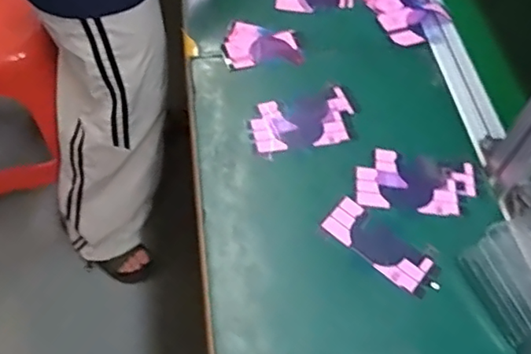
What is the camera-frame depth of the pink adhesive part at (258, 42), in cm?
70.1
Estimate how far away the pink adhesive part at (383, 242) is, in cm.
55.1
